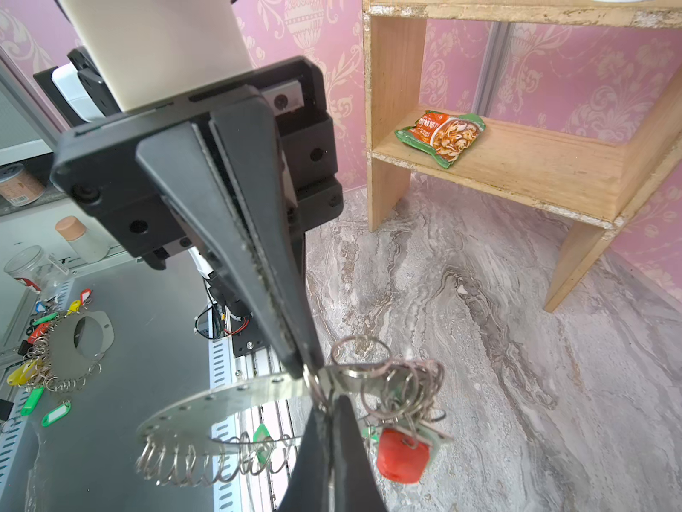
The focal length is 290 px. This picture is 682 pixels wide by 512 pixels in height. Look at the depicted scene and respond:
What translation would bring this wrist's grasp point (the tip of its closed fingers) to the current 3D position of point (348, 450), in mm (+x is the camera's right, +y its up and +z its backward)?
(6, 4, 25)

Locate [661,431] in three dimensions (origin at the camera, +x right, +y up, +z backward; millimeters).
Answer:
(458, -235, -434)

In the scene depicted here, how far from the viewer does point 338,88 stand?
686 millimetres

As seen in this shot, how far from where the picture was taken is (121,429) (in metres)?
0.49

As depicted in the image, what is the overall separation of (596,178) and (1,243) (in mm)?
1285

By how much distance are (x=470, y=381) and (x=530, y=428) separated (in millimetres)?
93

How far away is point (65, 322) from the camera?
62.2 cm

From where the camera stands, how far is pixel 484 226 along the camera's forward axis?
2.294 ft

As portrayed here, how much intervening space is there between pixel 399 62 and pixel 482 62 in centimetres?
40.9

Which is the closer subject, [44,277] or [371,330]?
[371,330]

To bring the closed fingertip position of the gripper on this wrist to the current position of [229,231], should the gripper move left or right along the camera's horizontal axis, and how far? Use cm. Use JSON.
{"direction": "left", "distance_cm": 2.7}

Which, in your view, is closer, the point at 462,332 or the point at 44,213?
the point at 462,332

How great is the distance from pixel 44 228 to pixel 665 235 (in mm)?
1371

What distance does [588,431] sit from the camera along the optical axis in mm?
440

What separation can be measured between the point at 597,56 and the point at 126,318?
109.5 centimetres

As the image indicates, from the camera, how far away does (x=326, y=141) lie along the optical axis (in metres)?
0.13

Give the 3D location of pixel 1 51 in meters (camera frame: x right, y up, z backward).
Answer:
(-0.571, 0.321, -0.453)

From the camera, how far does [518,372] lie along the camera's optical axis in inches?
19.54

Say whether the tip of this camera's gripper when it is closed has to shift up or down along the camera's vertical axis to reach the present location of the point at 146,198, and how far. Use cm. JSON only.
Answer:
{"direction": "up", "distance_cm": 6.9}

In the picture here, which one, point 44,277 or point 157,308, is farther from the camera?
point 44,277

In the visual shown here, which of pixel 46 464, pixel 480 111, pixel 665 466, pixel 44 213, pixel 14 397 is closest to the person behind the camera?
pixel 665 466

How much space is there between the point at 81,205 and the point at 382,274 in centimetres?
57.9

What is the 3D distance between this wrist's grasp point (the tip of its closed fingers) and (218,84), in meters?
0.12

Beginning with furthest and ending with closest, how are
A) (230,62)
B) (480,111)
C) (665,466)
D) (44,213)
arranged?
(480,111) → (44,213) → (665,466) → (230,62)

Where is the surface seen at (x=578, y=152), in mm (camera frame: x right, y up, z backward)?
(395, 162, -491)

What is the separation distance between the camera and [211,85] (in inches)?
4.24

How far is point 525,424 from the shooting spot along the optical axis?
0.45 metres
